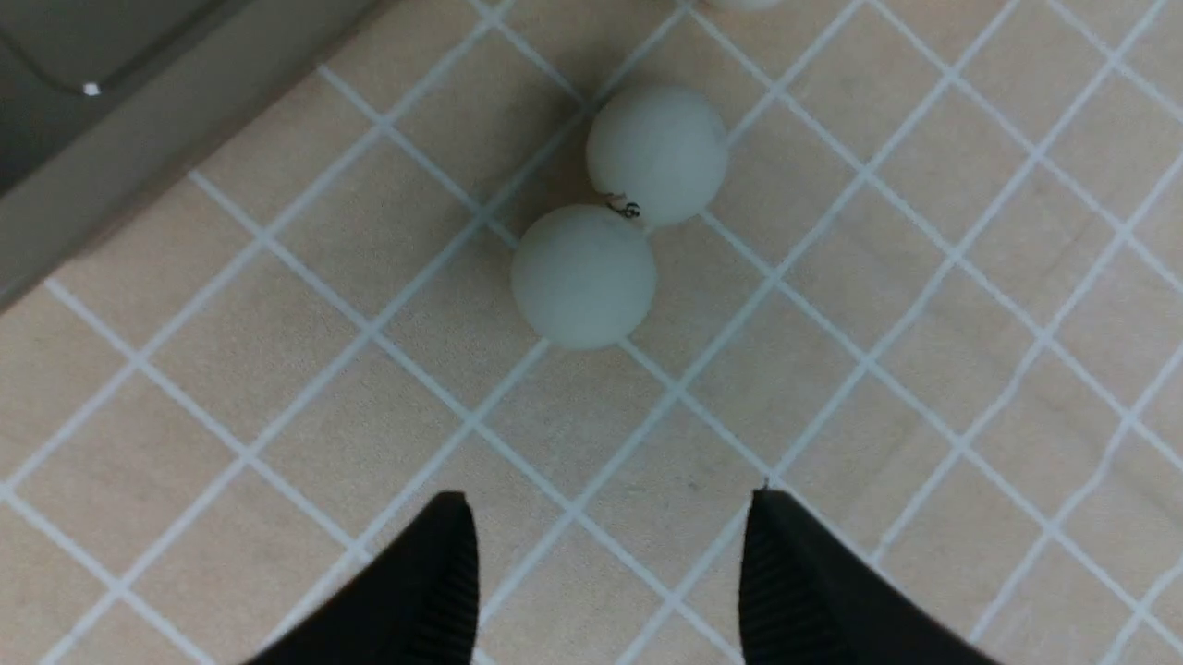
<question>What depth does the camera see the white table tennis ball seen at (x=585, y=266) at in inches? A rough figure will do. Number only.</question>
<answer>8</answer>
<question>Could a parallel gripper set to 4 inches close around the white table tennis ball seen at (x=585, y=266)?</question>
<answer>Yes</answer>
